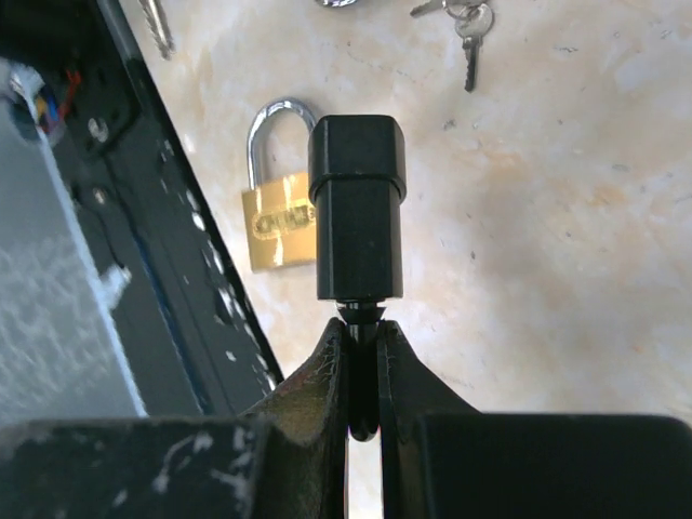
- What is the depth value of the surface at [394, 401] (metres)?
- About 0.082 m.
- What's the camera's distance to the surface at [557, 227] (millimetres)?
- About 215 mm.
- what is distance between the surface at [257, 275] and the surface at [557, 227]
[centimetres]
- About 18.3 cm.
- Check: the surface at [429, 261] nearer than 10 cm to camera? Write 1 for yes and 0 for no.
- 0
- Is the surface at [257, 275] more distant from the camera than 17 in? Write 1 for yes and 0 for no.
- 0
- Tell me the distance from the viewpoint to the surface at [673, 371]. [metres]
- About 0.191 m.
